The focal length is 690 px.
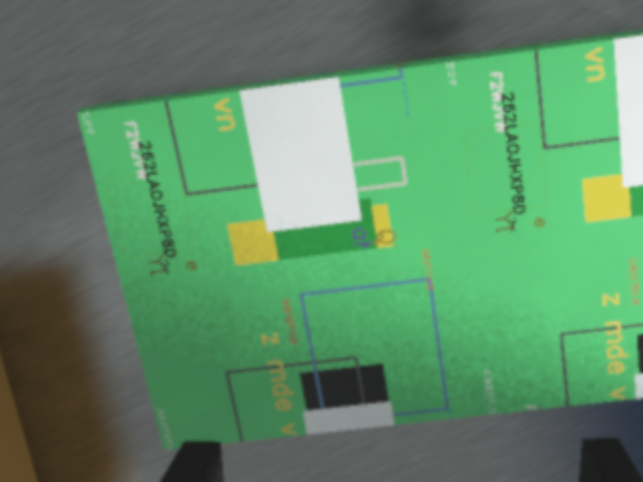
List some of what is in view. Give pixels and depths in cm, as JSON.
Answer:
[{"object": "book", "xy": [392, 239], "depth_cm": 23.3}]

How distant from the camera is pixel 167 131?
0.764 feet

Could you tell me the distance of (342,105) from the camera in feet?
0.726

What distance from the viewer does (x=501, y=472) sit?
27.2cm

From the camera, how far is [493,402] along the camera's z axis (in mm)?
247

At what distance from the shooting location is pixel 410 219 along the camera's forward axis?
23.0cm

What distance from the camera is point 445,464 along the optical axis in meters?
0.275

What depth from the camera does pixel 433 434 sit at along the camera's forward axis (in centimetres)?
27.1

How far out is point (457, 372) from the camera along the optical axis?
24.6 centimetres
